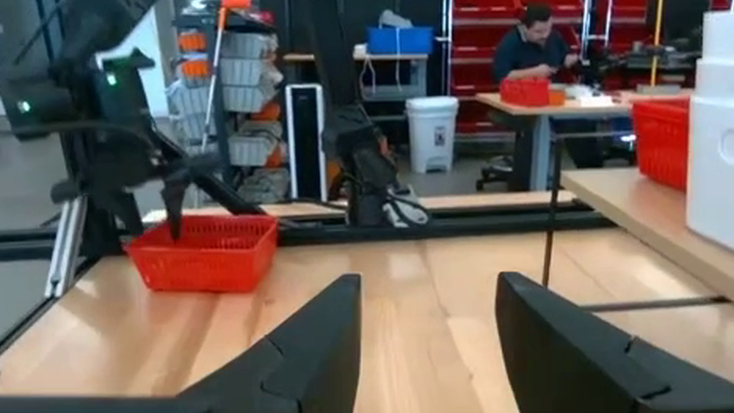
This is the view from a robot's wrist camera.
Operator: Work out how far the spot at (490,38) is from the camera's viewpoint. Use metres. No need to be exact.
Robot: 3.78 metres
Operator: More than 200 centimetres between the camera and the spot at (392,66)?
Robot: Yep
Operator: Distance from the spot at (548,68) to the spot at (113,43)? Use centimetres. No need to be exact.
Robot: 305 centimetres
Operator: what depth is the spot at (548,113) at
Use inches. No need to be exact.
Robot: 103 inches
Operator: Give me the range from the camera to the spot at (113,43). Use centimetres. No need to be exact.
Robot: 53 centimetres
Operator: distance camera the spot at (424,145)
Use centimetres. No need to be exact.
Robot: 368 centimetres
